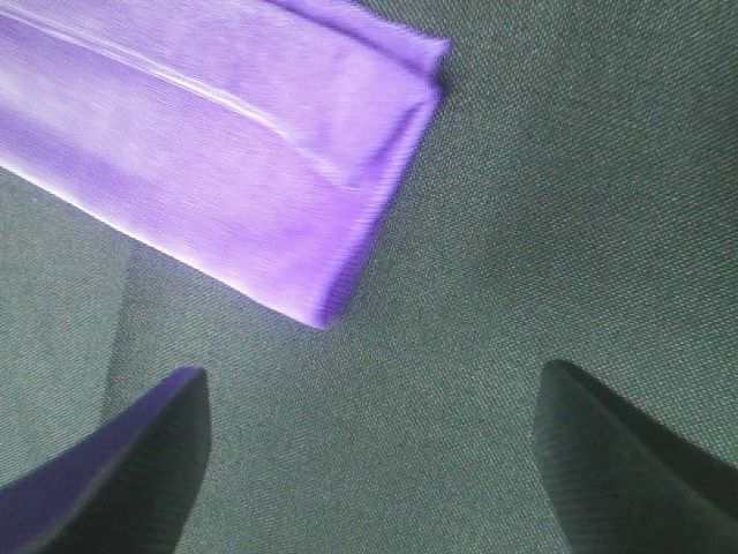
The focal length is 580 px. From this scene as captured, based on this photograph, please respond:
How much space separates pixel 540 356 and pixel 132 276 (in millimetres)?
222

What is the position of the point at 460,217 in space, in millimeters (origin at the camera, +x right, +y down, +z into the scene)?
(41, -18, 260)

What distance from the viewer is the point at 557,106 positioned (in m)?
0.239

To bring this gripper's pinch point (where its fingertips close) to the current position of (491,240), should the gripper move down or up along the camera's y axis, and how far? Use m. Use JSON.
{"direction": "up", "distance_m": 0.039}

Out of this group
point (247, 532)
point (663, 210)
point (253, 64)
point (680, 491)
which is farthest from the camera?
point (247, 532)

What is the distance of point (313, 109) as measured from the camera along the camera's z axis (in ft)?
0.870

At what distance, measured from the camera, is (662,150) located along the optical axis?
0.230 meters

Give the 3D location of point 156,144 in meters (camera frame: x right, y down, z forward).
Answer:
(-0.108, -0.057, 0.294)

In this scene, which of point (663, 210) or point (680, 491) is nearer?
point (680, 491)

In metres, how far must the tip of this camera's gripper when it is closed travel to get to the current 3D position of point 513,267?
0.153

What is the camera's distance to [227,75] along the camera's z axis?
275 mm

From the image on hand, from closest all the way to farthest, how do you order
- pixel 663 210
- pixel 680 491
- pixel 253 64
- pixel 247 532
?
1. pixel 680 491
2. pixel 663 210
3. pixel 253 64
4. pixel 247 532

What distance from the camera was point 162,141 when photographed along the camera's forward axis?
0.293 meters

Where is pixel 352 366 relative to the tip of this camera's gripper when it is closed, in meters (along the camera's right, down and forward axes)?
(-0.009, 0.024, 0.172)

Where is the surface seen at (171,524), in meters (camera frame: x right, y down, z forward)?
(-0.034, 0.046, 0.100)

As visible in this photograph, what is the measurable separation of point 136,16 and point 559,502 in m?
0.279

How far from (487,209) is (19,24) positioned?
263 millimetres

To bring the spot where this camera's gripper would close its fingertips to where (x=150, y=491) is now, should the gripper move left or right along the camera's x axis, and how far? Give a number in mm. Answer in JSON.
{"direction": "left", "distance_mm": 34}

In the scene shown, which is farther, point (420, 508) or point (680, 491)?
point (420, 508)

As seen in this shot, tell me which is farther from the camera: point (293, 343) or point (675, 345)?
point (293, 343)

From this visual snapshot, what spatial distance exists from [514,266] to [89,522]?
211mm

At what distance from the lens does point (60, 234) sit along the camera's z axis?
33.8cm

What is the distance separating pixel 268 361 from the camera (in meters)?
0.307

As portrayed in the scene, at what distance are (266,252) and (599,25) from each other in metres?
0.176

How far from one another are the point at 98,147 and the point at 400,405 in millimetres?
206

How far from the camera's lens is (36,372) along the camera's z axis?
0.366 meters

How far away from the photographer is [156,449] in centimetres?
9.3
